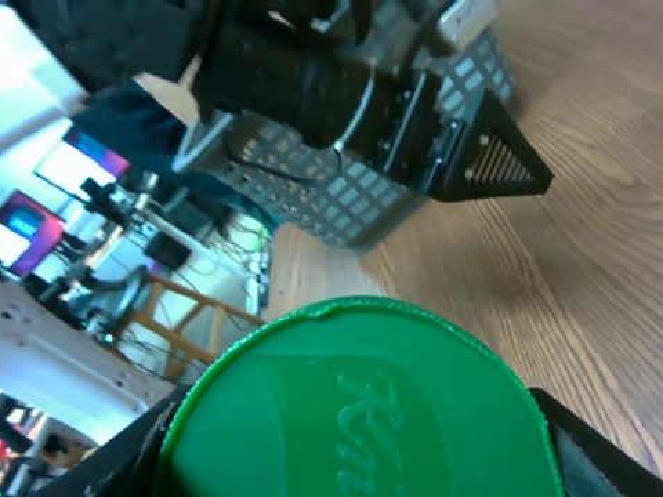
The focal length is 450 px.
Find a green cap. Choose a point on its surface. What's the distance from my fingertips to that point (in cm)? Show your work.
Where the fingertips would meet: pixel (372, 411), depth ≈ 9.5 cm
Green cap: pixel (350, 401), depth ≈ 7.4 cm
Forward = object depth - fingertip depth = 7.4 - 9.5 = -2.1 cm
Right of the fingertips ≈ -0.4 cm
Down from the fingertips ≈ -0.9 cm
Distance = √(forward² + right² + down²) = √((-2.1)² + (-0.4)² + (-0.9)²) = 2.3 cm
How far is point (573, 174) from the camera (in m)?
0.49
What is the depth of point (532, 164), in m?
0.28
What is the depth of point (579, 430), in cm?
7.4
